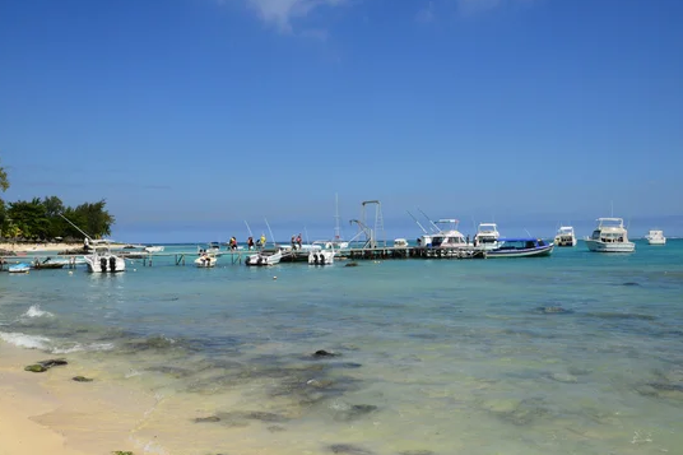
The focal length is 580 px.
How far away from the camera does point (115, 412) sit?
9.20 metres

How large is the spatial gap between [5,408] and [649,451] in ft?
31.4

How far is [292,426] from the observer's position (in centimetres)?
861

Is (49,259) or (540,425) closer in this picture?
(540,425)

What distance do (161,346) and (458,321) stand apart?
9.88 meters

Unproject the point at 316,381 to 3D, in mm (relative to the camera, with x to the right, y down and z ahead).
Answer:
(-490, 3023, 11325)

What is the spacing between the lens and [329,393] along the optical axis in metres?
10.5

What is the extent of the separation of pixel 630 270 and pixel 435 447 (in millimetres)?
48435

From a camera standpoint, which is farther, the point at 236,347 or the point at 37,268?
the point at 37,268

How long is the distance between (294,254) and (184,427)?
57.2 m

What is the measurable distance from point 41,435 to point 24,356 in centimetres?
690

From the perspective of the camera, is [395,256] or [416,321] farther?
[395,256]

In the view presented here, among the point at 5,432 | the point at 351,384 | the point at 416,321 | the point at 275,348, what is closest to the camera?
the point at 5,432

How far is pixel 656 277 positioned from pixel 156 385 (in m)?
40.8

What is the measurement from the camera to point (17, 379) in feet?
37.1

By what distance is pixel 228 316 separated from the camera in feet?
70.6

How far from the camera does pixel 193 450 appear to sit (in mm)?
7490

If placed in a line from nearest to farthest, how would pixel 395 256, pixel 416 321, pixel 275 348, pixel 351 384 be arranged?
pixel 351 384 → pixel 275 348 → pixel 416 321 → pixel 395 256

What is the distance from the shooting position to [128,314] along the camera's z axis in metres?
22.4

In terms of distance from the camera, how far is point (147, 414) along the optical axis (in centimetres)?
908

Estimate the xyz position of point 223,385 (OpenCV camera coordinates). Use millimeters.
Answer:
(-2257, 3023, 11009)

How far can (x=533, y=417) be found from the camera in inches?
365

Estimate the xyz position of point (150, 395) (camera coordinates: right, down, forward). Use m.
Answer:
(-3.41, 3.01, 10.26)
